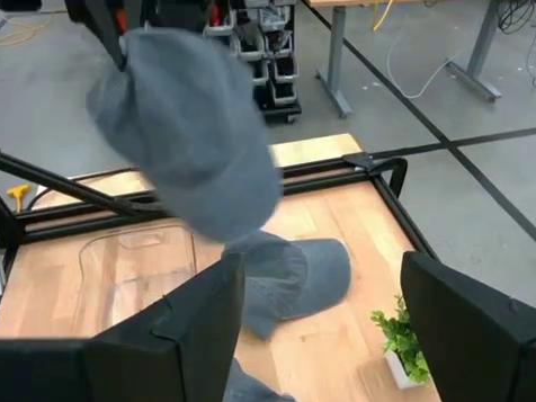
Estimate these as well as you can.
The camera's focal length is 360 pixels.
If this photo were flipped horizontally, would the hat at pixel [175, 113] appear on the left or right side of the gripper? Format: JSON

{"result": "right"}

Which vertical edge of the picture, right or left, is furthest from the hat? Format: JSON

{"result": "right"}

